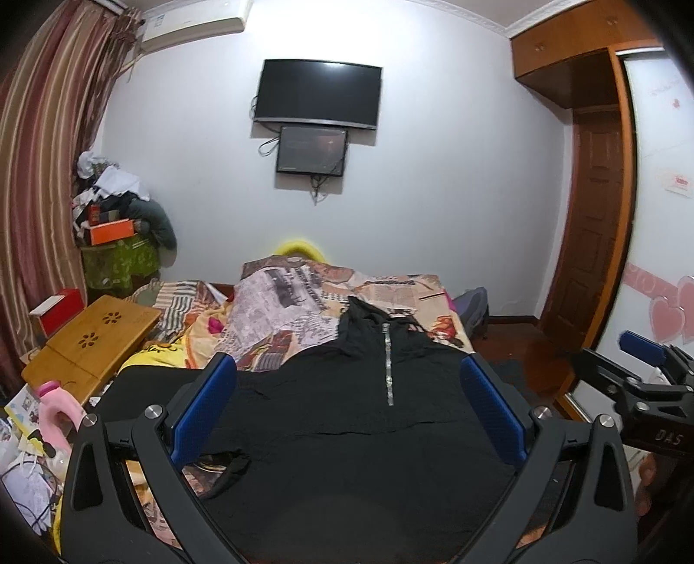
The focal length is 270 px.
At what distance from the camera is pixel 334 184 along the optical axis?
59.39 inches

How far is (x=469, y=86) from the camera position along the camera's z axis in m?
1.326

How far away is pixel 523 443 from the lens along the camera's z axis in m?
0.061

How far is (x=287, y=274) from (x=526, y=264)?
1.934 metres

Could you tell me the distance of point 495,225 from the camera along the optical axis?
1690mm

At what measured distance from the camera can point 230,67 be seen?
1155 millimetres

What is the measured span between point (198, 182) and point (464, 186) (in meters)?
1.715

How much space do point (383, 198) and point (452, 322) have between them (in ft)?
3.144

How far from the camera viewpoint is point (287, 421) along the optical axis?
382mm

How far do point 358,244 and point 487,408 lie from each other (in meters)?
1.592

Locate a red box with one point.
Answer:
(57, 310)

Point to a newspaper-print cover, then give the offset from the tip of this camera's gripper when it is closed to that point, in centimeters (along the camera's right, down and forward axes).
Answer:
[303, 299], offset (-13.6, 2.4, 68.0)

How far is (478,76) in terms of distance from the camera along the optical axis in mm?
1295

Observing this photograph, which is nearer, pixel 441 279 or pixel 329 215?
pixel 329 215

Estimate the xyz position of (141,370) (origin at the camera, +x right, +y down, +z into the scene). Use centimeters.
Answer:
(-41.1, 18.0, 39.0)

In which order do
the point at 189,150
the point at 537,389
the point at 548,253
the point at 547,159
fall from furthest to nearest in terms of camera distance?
the point at 548,253 > the point at 547,159 > the point at 189,150 > the point at 537,389

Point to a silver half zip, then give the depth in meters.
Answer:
(389, 369), 0.490 meters

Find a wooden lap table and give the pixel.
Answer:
(90, 347)

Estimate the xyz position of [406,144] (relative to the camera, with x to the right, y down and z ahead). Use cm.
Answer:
(35.6, -82.9, 145.5)

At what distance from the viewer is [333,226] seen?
160.0cm

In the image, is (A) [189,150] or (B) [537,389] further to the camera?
(A) [189,150]

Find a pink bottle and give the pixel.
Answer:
(54,405)
